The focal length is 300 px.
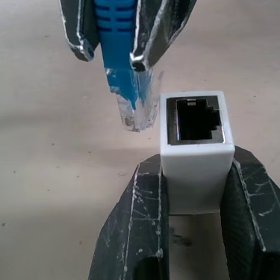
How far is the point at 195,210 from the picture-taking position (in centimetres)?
8.9

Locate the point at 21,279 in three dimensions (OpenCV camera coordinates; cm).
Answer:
(-3.1, 3.7, 8.0)

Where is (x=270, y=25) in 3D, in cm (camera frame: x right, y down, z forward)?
(6.4, -5.7, 14.1)

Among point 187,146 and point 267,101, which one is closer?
point 187,146

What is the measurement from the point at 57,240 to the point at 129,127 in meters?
0.039

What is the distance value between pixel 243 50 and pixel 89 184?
0.296ft

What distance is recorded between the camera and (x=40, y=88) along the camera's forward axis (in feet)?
0.419

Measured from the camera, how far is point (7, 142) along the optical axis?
0.111 meters

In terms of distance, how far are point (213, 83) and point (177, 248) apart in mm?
69

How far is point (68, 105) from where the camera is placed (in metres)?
0.120

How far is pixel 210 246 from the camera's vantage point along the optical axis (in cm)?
7.9

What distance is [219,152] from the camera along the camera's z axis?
0.071 m

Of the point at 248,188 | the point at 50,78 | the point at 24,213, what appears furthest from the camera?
the point at 50,78

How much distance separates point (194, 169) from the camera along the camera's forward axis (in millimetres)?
75

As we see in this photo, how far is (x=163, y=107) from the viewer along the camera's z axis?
3.29 inches

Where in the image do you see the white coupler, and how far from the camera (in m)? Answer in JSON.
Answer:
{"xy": [197, 143], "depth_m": 0.073}

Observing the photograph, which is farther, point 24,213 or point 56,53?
point 56,53

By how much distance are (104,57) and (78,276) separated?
0.185ft
